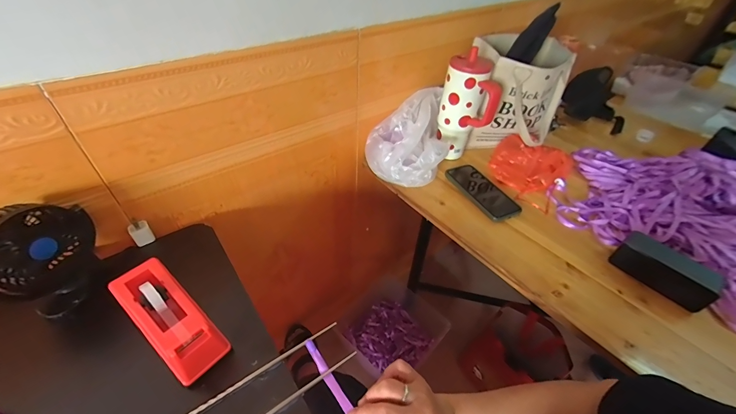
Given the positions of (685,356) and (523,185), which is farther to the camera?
(523,185)

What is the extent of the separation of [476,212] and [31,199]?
2.262ft

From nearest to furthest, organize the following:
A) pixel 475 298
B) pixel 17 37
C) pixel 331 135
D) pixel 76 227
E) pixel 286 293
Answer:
pixel 17 37 → pixel 76 227 → pixel 331 135 → pixel 286 293 → pixel 475 298

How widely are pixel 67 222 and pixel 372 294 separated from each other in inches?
36.96

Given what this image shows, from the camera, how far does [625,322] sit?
47.8cm

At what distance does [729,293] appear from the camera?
50.9 cm

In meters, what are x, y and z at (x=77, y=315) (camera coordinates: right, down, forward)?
(-0.382, 0.142, 0.420)

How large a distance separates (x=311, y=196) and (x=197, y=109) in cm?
31.9

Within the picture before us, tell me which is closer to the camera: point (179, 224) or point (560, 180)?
point (179, 224)

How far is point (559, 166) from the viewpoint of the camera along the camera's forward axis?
73.0cm

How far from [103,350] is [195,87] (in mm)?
376

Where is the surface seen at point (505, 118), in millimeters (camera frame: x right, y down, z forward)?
(314, -203, 731)

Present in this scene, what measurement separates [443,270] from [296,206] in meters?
0.920

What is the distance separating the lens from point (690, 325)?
48.1 centimetres

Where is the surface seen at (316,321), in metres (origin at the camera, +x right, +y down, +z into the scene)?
(-0.169, 0.374, 1.049)

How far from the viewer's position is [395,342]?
3.679 feet

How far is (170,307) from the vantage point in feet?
1.238

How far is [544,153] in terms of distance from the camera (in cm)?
74.2

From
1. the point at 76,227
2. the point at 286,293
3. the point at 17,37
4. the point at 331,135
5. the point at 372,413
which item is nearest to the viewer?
the point at 372,413

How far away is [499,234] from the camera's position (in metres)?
0.600

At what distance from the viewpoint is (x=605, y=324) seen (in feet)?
1.559

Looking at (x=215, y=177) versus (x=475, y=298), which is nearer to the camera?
(x=215, y=177)

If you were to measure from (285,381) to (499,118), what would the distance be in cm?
67.4
